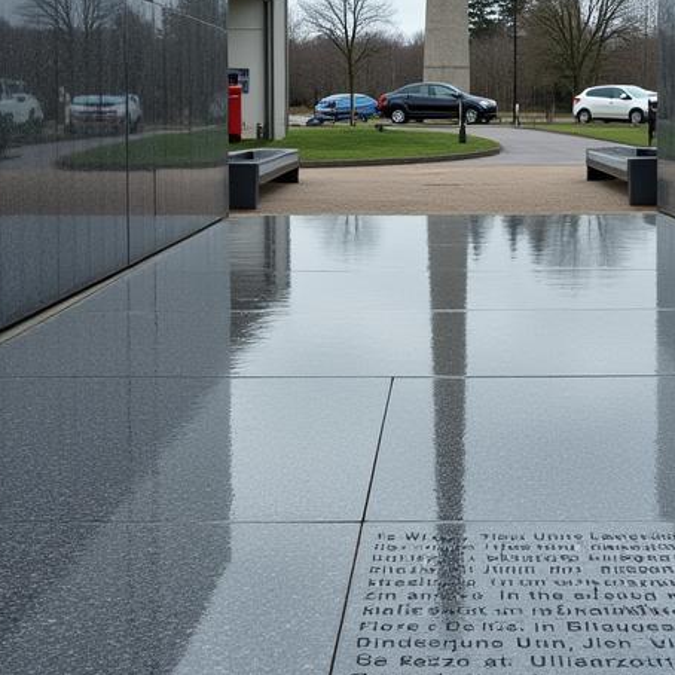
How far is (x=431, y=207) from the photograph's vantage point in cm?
2099

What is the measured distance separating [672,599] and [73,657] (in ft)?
5.28

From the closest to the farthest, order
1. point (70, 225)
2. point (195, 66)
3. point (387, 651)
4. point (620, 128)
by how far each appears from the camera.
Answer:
point (387, 651) → point (70, 225) → point (195, 66) → point (620, 128)

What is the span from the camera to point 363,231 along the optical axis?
1706cm

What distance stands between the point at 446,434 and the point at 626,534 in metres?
1.64

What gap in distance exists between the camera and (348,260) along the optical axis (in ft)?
45.4

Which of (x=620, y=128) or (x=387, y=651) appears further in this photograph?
(x=620, y=128)

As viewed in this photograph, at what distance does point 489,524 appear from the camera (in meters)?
5.18

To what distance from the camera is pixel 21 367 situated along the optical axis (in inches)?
335

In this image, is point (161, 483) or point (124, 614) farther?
point (161, 483)

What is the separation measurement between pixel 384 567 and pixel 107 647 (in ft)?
3.16

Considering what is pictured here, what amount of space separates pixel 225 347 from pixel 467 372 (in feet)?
5.41

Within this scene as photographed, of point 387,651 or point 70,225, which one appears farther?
point 70,225

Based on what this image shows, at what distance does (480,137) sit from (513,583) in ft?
132

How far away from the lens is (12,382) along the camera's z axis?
8034mm

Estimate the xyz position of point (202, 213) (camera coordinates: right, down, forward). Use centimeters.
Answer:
(-151, -140, 1807)

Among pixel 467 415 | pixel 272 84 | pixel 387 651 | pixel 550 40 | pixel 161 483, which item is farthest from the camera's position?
pixel 550 40

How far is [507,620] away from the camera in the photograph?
4.20 meters

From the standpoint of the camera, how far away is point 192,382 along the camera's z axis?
792 centimetres

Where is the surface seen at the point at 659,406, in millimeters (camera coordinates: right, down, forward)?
(1444, 311, 7072)

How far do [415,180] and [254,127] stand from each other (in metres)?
12.9

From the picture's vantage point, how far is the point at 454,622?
4216 mm

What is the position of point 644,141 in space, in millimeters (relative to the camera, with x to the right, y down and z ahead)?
(7898, -5031, 40373)
